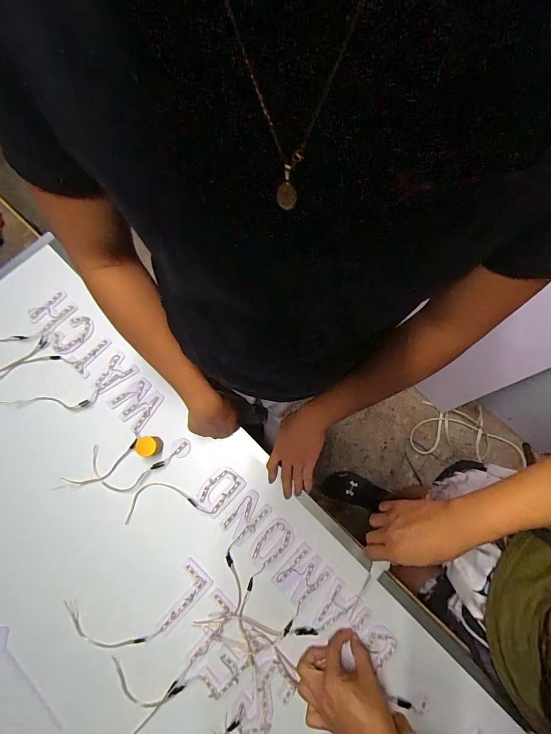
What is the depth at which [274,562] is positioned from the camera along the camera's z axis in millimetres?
548

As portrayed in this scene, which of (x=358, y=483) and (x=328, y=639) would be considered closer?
(x=328, y=639)

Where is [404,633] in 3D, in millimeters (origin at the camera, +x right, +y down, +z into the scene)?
(209, 431, 531)

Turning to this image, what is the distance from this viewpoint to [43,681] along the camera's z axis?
52.8cm

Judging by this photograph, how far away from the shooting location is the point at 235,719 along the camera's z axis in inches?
19.70

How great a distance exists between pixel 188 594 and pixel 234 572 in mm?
80

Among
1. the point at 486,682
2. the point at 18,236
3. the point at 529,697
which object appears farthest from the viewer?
the point at 18,236

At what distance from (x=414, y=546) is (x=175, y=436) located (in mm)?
412

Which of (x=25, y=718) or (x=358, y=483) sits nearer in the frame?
(x=25, y=718)

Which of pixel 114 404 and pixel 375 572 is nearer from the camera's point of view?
pixel 375 572

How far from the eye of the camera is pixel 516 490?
391 mm

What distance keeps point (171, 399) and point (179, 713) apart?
481 mm

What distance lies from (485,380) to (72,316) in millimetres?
1291

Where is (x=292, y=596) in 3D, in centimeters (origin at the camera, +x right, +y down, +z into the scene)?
(2.8, 37.5, 53.7)

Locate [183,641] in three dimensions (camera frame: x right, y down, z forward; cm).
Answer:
(-14.6, 43.7, 52.3)

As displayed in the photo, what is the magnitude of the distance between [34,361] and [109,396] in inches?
5.98

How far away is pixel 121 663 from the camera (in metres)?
0.512

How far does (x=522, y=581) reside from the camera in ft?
1.542

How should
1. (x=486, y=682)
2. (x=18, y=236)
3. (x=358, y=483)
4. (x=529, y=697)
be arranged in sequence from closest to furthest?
(x=529, y=697) < (x=486, y=682) < (x=18, y=236) < (x=358, y=483)

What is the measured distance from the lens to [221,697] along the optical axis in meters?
0.507

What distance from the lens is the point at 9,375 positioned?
599 mm

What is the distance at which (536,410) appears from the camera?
1419 mm

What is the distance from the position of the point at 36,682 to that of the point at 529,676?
733mm
